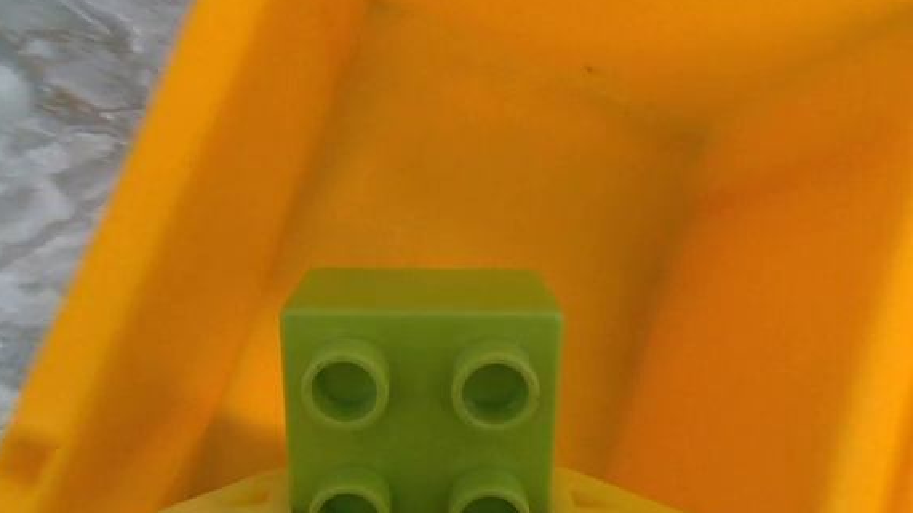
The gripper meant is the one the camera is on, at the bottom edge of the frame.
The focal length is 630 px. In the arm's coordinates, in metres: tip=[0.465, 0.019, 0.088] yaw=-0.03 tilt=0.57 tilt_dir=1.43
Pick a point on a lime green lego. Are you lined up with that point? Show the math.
Lime green lego: at (421, 373)
Going straight down, the gripper lands at: (417, 507)
Gap right in the image ~ -0.002 m
Gap up in the image ~ 0.021 m
Image right, in the arm's axes = (cos(yaw), sin(yaw)) = (cos(-0.03), sin(-0.03)) = (1.000, -0.030)
Image up, in the arm's axes = (-sin(yaw), cos(yaw)) = (0.030, 1.000)
Move = gap right * image right + gap up * image up = -0.002 * (1.000, -0.030) + 0.021 * (0.030, 1.000) = (-0.001, 0.021) m
New position = tip + move = (0.465, 0.019) + (-0.001, 0.021) = (0.464, 0.040) m
Distance to move = sqrt((-0.001)**2 + 0.021**2) = 0.021 m
Lined up (within 0.02 m)? 0.021 >= 0.02, so no
